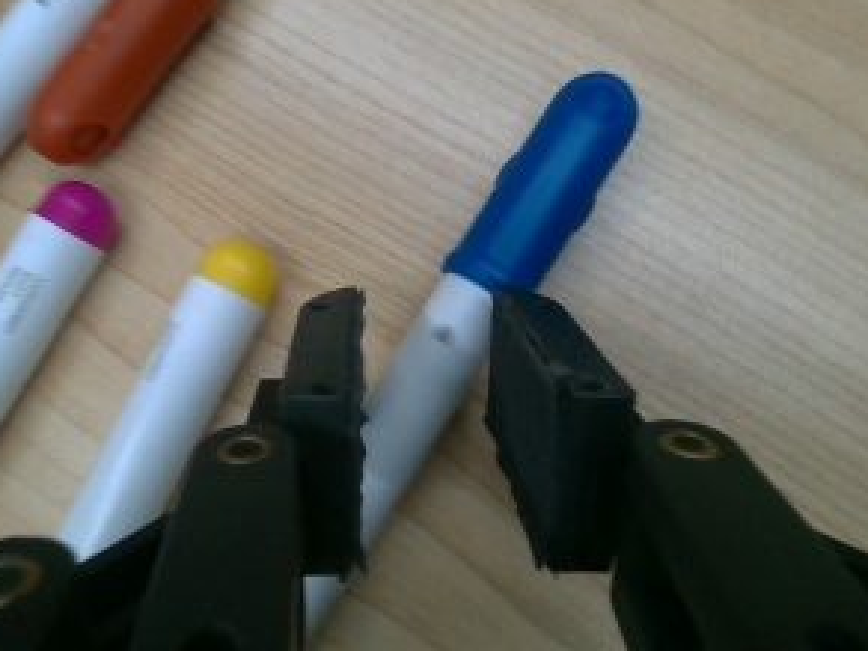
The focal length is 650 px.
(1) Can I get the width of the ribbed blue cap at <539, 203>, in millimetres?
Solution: 16 mm
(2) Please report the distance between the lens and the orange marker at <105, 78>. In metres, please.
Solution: 0.124 m
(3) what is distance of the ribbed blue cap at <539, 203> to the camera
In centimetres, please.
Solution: 11.3 cm
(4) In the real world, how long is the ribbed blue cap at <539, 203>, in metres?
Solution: 0.038 m
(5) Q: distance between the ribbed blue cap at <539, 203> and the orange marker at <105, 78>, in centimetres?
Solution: 8.5 cm
